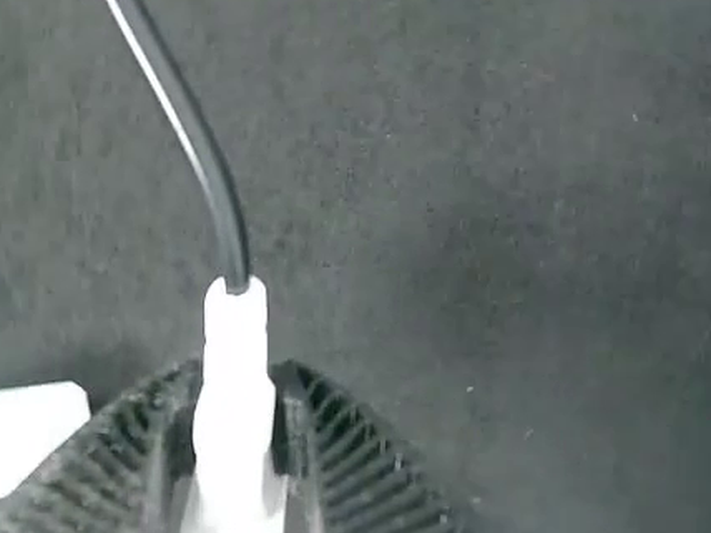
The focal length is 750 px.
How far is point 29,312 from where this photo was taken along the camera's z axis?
0.618ft

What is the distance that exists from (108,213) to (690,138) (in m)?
0.15

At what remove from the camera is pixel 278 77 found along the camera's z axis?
0.20 m

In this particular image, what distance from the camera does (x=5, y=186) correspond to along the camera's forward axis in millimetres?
187

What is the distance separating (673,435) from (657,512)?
0.070 ft

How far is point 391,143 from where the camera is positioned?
0.657ft

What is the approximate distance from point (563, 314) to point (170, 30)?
127mm

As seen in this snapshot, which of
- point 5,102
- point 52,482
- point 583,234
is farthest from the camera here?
point 583,234

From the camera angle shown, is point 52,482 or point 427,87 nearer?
point 52,482

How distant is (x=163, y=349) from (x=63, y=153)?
0.186 ft

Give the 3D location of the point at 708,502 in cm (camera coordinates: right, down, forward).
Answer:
(9.6, 6.4, 21.5)

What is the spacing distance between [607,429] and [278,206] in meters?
0.11

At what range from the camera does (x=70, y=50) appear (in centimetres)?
18.8

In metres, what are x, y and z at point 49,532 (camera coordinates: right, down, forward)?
(-0.036, 0.031, 0.086)

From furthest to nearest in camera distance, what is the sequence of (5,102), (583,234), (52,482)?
(583,234), (5,102), (52,482)

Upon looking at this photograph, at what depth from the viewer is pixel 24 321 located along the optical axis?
18.8cm

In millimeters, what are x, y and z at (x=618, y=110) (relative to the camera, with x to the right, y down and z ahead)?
(69, -41, 208)

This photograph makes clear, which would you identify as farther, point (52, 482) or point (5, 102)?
point (5, 102)

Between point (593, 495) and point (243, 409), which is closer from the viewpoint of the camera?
point (243, 409)

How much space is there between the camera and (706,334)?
214mm

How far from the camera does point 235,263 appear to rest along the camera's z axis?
112 millimetres

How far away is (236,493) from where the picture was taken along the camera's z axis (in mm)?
114

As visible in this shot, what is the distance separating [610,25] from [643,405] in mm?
101
